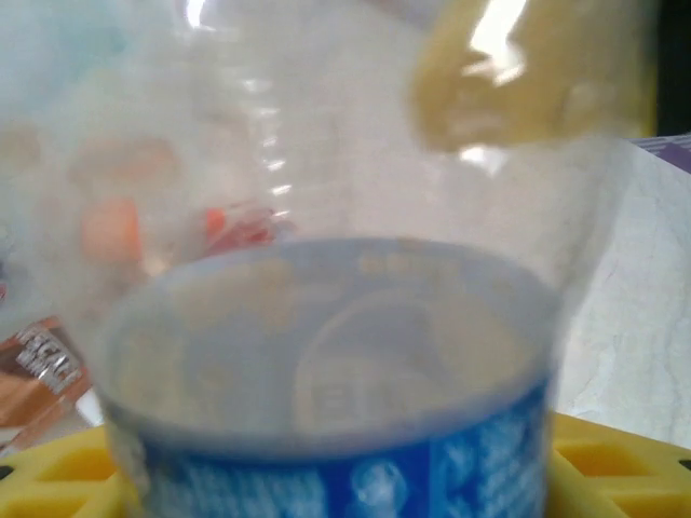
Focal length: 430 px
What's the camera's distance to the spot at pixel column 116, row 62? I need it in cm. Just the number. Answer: 46.0
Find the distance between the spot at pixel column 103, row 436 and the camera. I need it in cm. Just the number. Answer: 7.2
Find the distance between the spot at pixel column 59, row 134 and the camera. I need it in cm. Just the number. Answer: 40.6
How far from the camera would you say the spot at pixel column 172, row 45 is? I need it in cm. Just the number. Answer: 48.7
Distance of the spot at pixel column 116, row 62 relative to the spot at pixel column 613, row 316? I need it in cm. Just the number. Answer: 58.6
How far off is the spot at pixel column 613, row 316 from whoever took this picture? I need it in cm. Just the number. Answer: 41.5
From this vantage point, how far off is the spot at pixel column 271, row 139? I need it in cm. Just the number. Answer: 45.3
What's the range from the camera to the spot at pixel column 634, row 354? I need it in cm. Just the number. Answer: 39.8
